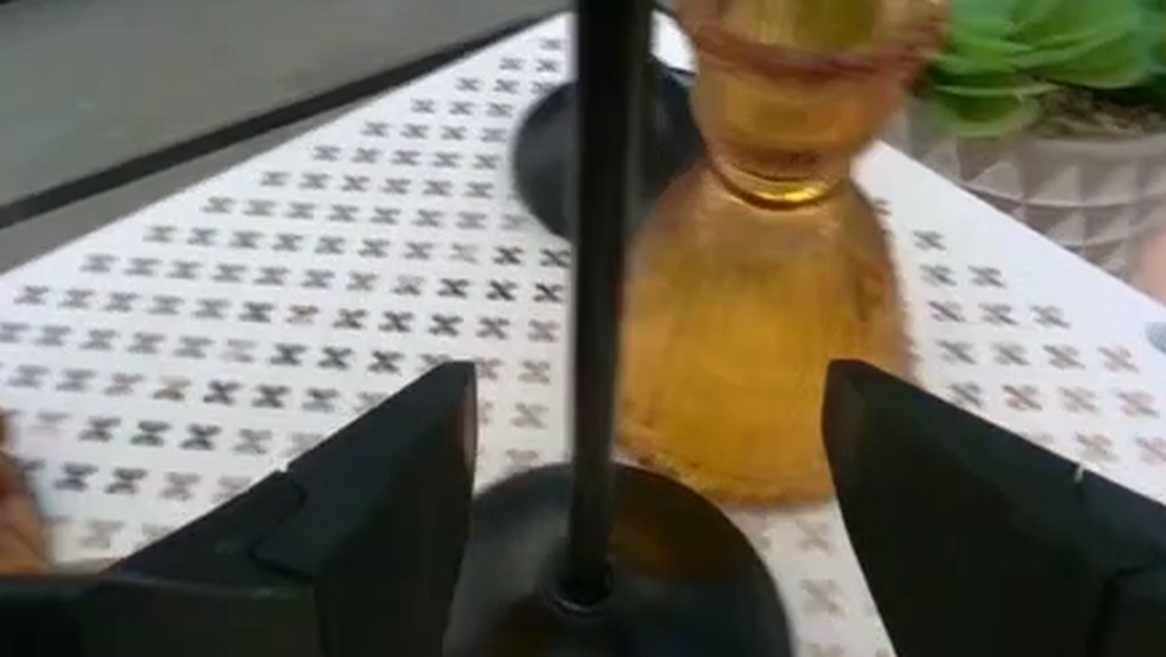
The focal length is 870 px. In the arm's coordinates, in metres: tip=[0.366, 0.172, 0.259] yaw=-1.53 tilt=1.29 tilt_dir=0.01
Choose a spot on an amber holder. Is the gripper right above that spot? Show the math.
Amber holder: at (765, 248)
Going straight down, the gripper lands at: (618, 585)
Gap right in the picture ≈ 0.022 m
Gap up in the picture ≈ 0.041 m
Picture right, in the arm's axes = (cos(yaw), sin(yaw)) = (cos(-1.53), sin(-1.53)) = (0.041, -0.999)
Picture up, in the arm's axes = (-sin(yaw), cos(yaw)) = (0.999, 0.041)
Move = gap right * picture right + gap up * picture up = 0.022 * (0.041, -0.999) + 0.041 * (0.999, 0.041) = (0.042, -0.020) m
New position = tip + move = (0.366, 0.172) + (0.042, -0.020) = (0.408, 0.152) m
Length of the move = sqrt(0.042^2 + (-0.020)^2) = 0.047 m
Lined up (within 0.02 m)? 0.047 >= 0.02, so no
